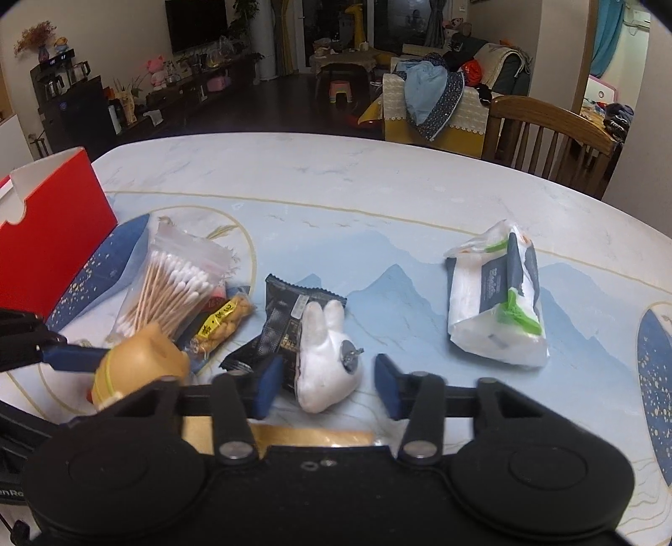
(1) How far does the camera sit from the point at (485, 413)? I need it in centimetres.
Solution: That's 7.1 cm.
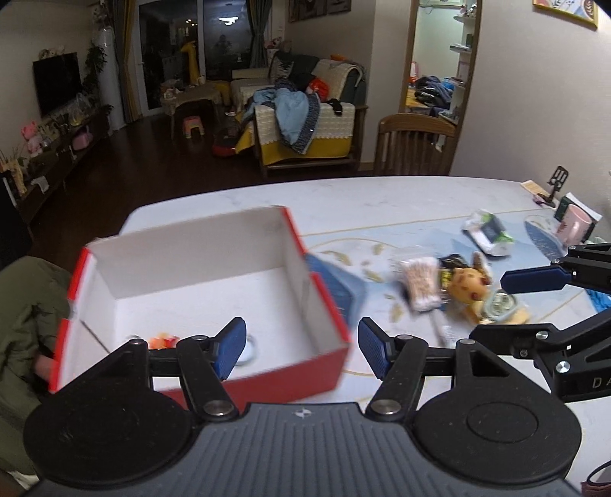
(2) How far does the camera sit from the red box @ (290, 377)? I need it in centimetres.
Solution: That's 22.7 cm.
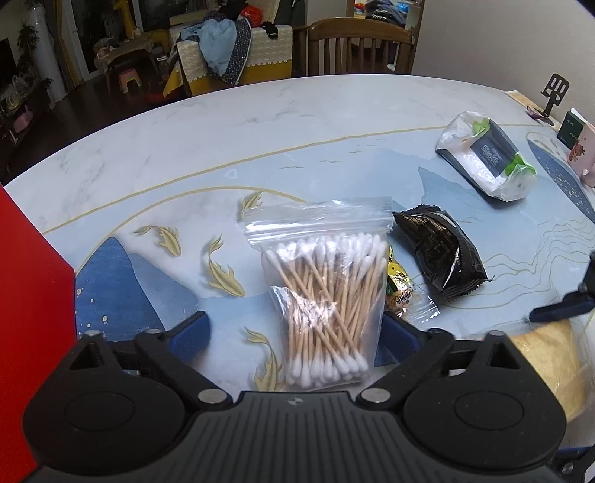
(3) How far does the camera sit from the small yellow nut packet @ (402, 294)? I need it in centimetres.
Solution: That's 15.4 cm.
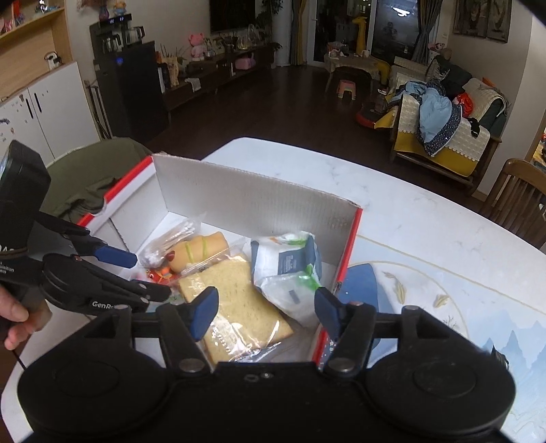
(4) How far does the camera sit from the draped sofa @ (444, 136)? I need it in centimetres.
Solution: That's 126.9 cm.
